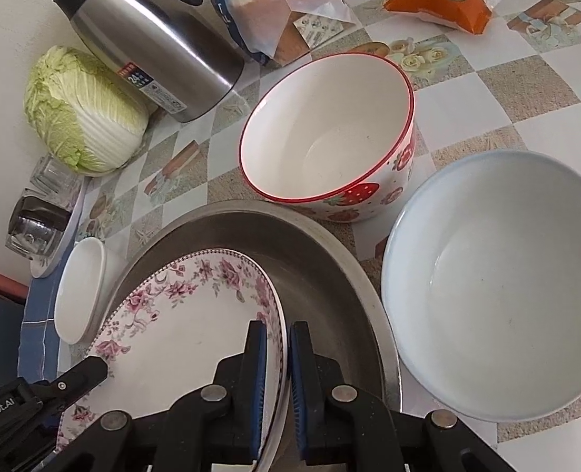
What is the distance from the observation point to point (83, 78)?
317 millimetres

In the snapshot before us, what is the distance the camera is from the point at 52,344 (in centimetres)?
39.1

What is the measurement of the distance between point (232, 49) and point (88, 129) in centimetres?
21.8

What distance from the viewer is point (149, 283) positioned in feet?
0.640

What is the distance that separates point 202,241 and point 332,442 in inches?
6.56

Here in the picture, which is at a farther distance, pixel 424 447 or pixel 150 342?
pixel 150 342

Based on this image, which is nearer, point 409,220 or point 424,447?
point 424,447

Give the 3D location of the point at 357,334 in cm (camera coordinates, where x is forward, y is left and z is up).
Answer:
(13.5, -3.0, -4.3)

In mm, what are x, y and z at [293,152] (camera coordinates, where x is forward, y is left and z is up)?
(242, -2, 64)

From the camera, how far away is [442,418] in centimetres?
6.5

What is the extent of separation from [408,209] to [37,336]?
634 mm

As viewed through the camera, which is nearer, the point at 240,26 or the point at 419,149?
the point at 419,149

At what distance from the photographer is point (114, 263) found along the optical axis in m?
0.265

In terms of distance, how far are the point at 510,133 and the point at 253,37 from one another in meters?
0.243

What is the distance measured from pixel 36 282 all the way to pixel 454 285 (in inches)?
28.93

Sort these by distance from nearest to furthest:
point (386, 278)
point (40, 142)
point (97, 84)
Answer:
point (386, 278) < point (97, 84) < point (40, 142)

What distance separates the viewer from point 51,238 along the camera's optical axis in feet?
1.580

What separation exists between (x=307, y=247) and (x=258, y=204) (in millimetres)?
43

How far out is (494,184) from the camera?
0.130 meters

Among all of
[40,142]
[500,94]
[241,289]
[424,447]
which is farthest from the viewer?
[40,142]

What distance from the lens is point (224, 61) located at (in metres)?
0.352

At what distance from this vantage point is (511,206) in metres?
0.131

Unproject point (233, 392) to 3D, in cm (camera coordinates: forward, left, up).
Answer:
(8.0, 1.5, -4.2)
